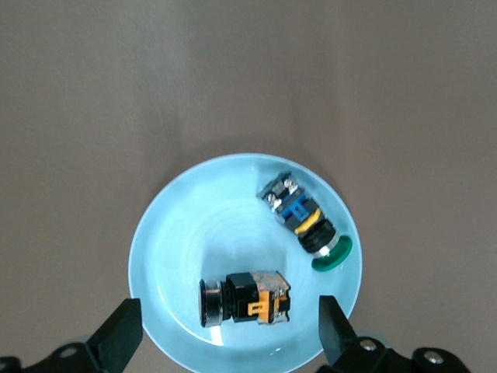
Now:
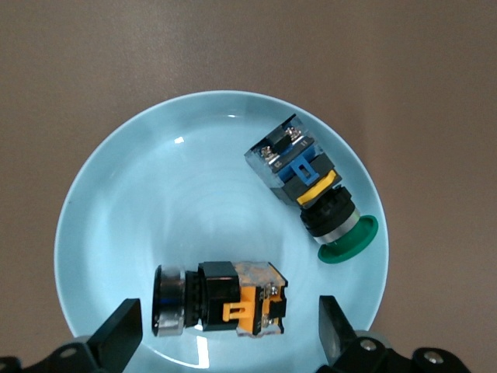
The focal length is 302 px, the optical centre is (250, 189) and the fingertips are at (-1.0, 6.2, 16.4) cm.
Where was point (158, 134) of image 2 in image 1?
[194, 185]
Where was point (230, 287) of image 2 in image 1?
[252, 292]
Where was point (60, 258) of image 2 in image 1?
[131, 277]
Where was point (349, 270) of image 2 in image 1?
[334, 275]
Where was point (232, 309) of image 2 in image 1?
[254, 307]
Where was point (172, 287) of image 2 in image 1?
[213, 294]
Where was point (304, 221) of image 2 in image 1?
[301, 242]
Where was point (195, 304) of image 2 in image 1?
[229, 304]
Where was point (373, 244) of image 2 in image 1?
[350, 256]
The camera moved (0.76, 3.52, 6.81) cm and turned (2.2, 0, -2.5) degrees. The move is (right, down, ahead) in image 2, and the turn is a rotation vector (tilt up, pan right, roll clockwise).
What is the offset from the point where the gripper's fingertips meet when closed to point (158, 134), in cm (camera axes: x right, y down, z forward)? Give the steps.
In image 1: (194, 185)
Lens distortion: small
Without the rotation = (194, 185) rotated by (-2.2, 0, 2.5) degrees = (194, 194)
Disparity in y = 194 − 134 = 60 px
Pixels from centre = 194 − 189 = 5 px
Depth = (focal length × move down − pixels from centre × move ahead) ÷ disparity = (302 × 3.52 − 5 × 6.81) ÷ 60 = (1063.04 − 34.05) ÷ 60 = 1028.99 ÷ 60 = 17.1 cm
Right of the camera = (x − centre x) × depth ÷ focal length = (158 − 250) × 17.1 ÷ 302 = -5.2 cm
Down from the camera = (y − centre y) × depth ÷ focal length = (134 − 189) × 17.1 ÷ 302 = -3.1 cm
From the fingertips = (right, down, depth) − fingertips = (-5.2, -3.1, 17.1) − (-1.0, 6.2, 16.4) = (-4.2, -9.3, 0.7) cm
Between the fingers? no
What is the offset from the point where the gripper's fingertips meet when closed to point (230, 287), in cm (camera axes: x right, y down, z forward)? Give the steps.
In image 1: (252, 292)
Lens distortion: small
Without the rotation = (252, 292) rotated by (-2.2, 0, 2.5) degrees = (247, 305)
Disparity in y = 305 − 287 = 18 px
Pixels from centre = 305 − 189 = 116 px
Depth = (focal length × move down − pixels from centre × move ahead) ÷ disparity = (302 × 3.52 − 116 × 6.81) ÷ 18 = (1063.04 − 789.96) ÷ 18 = 273.08 ÷ 18 = 15.2 cm
Right of the camera = (x − centre x) × depth ÷ focal length = (230 − 250) × 15.2 ÷ 302 = -1.0 cm
Down from the camera = (y − centre y) × depth ÷ focal length = (287 − 189) × 15.2 ÷ 302 = 4.9 cm
From the fingertips = (right, down, depth) − fingertips = (-1.0, 4.9, 15.2) − (-1.0, 6.2, 16.4) = (0.0, -1.3, -1.2) cm
Between the fingers? maybe
